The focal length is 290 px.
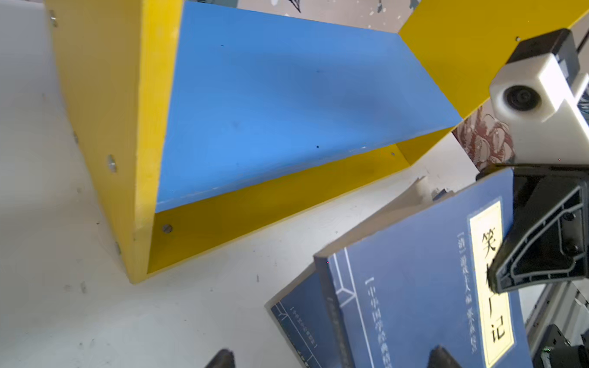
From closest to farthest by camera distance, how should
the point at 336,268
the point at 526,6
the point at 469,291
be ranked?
the point at 336,268 < the point at 469,291 < the point at 526,6

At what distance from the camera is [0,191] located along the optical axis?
0.984 ft

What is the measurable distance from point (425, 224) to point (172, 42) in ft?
0.406

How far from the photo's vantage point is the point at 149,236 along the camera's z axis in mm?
228

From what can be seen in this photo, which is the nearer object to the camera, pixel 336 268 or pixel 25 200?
pixel 336 268

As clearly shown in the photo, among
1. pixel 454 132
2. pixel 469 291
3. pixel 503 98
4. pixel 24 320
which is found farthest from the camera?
pixel 454 132

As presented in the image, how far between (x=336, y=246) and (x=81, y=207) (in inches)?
11.91

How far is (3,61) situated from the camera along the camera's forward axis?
1.200 feet

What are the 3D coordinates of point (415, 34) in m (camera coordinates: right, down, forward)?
(0.223, -0.255, 0.517)

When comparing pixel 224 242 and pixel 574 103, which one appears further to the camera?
pixel 224 242

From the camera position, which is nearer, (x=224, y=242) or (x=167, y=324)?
(x=167, y=324)

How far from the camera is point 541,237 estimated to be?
17.4 cm

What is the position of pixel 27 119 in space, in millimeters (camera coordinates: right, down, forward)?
(-273, -62, 344)

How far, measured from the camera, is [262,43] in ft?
1.105

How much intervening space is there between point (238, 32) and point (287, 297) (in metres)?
0.282

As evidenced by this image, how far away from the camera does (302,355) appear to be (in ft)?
1.036

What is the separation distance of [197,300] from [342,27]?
1.321 ft

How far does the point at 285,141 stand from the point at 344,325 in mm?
188

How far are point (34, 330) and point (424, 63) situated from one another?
1.975 feet

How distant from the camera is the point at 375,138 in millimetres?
338

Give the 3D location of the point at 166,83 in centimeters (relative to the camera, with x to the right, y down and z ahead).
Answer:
(-4.9, -3.7, 12.4)

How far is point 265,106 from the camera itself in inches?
11.30

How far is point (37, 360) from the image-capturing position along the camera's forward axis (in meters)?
0.250
